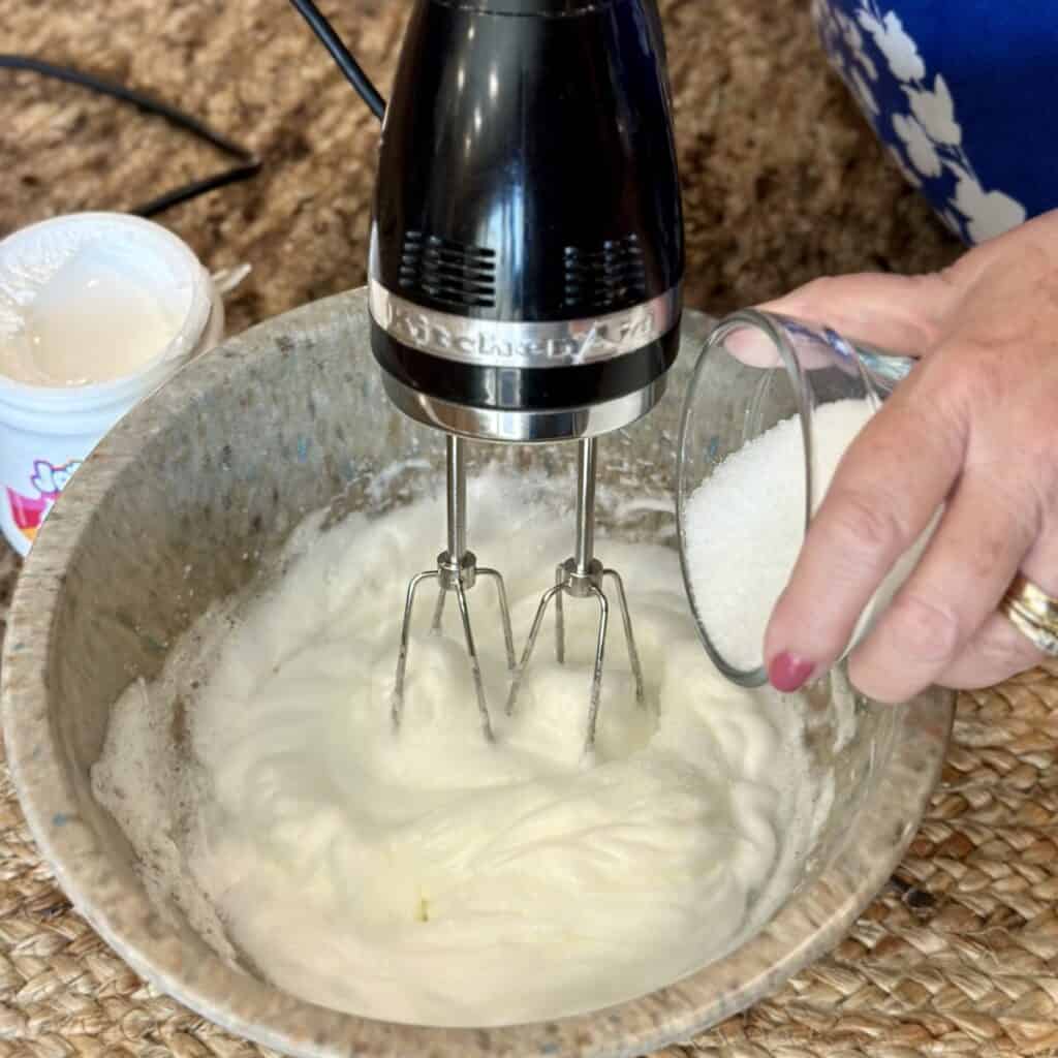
**Question:** What would the chrome band on mixer at (x=525, y=336) measure tip to tip? Tell me briefly.
**Answer:** Roughly 86 mm.

